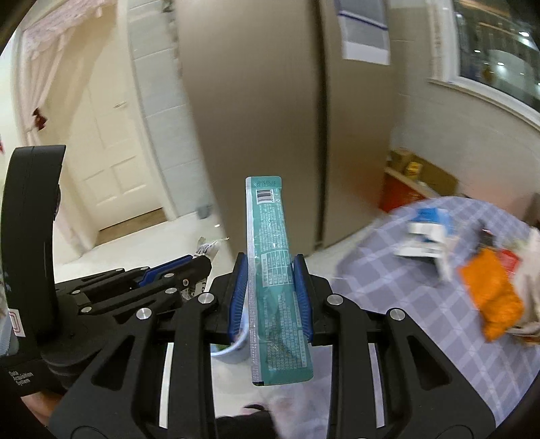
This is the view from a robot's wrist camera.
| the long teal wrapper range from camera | 12.1 cm |
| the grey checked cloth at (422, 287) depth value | 16.6 cm |
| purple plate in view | 0 |
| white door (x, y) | (115, 159) |
